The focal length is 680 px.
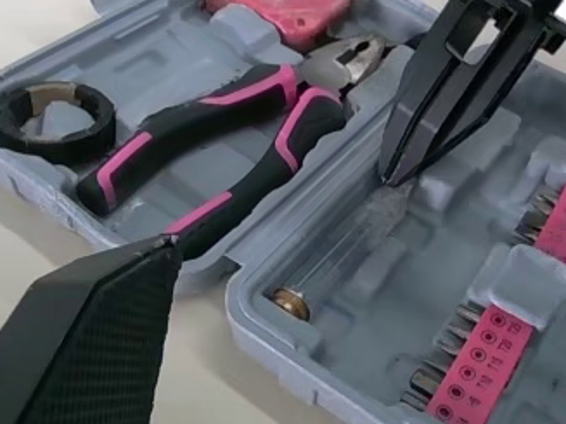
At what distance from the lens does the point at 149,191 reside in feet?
0.81

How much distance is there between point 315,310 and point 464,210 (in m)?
0.07

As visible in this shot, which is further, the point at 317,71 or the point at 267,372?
the point at 317,71

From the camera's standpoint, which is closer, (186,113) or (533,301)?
(533,301)

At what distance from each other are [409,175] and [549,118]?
95mm

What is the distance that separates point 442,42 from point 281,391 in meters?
0.12

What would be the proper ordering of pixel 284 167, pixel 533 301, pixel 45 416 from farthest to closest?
pixel 284 167 → pixel 533 301 → pixel 45 416

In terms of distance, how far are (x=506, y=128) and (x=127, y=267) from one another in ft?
0.73

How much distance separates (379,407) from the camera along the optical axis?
18.3 centimetres

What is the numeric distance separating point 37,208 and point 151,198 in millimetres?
41

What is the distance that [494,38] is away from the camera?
9.17 inches

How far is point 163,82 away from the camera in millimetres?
281

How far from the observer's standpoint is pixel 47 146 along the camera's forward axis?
245 millimetres

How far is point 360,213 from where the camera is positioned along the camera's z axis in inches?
9.45

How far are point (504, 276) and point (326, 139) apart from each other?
86 millimetres

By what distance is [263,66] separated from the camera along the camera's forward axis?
0.930 ft

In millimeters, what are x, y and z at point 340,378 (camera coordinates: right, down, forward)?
(16, 49, 202)

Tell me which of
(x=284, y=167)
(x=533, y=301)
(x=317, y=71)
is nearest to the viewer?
(x=533, y=301)

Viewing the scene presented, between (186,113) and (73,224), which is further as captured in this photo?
(186,113)

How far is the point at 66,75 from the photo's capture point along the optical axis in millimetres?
280

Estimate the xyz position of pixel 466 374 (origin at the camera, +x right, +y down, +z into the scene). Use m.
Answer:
(0.053, 0.048, 0.195)

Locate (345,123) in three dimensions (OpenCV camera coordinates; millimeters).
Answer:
(24, -35, 272)

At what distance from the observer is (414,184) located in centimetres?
25.1
